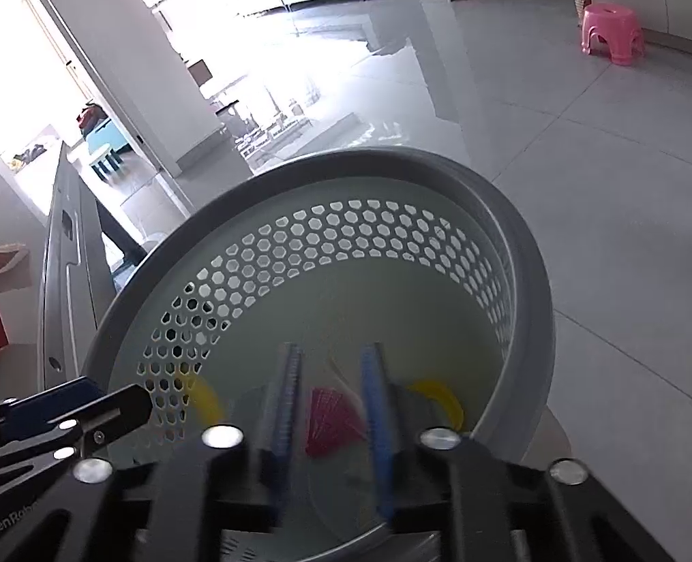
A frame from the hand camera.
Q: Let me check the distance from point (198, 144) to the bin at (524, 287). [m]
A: 2.52
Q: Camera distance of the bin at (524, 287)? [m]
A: 0.15
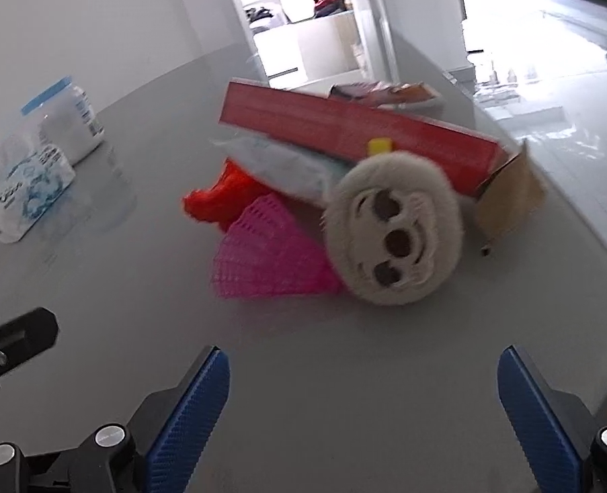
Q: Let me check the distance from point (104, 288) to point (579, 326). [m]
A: 0.35
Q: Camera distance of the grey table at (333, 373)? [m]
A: 0.20
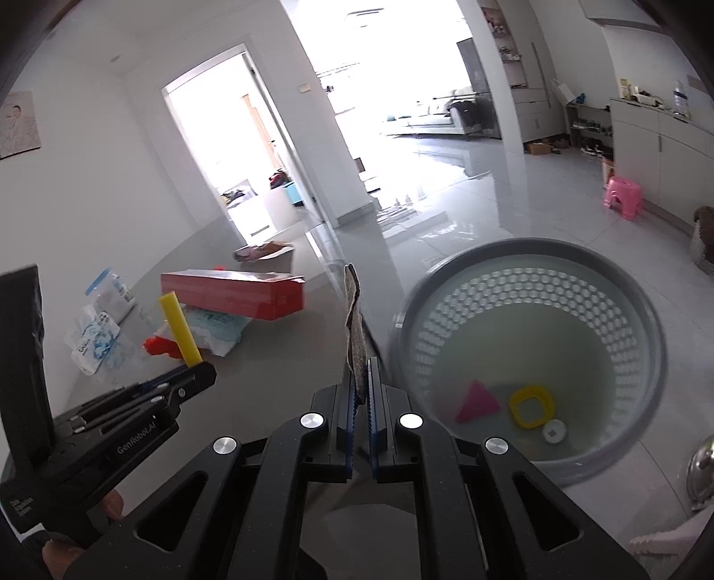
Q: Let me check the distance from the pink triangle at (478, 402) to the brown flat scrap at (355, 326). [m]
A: 0.37
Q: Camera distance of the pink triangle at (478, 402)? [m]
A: 0.39
